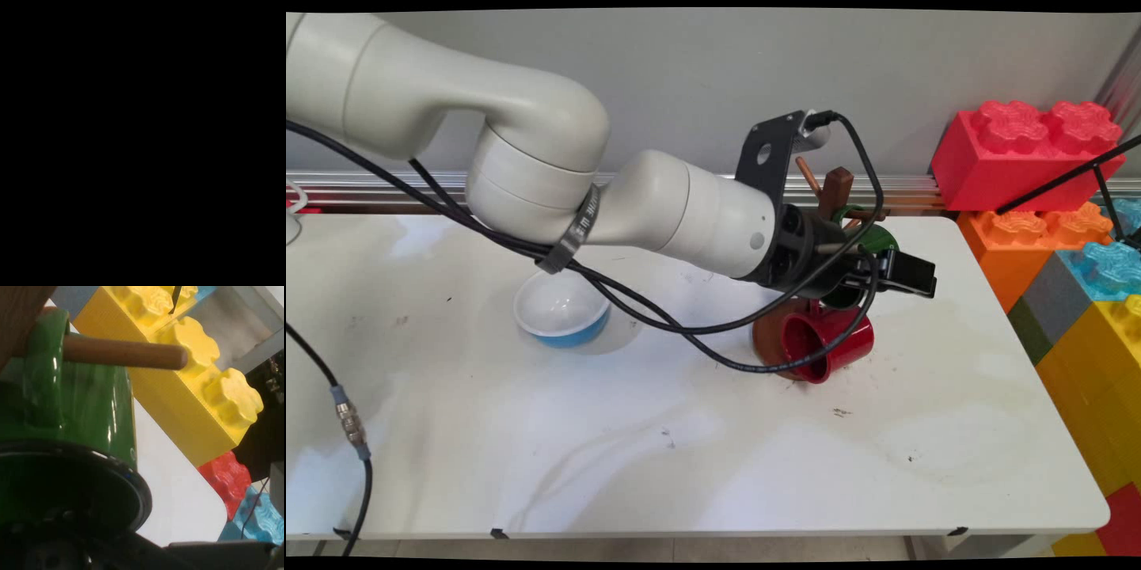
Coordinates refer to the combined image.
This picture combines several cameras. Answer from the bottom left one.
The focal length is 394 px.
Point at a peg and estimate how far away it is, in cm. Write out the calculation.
Pixel: (122, 354)
Edges: (63, 347), (187, 358)
Size in the image = sqrt((187 - 63)**2 + (358 - 347)**2) = 124 px
True size ~ 4.3 cm
Depth = focal length * true size / size in the image = 394 * 4.3 / 124 = 13.7 cm
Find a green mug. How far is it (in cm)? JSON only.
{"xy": [63, 426], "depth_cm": 14.0}
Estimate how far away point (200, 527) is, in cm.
51.2
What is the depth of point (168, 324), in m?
0.900
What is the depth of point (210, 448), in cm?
86.3
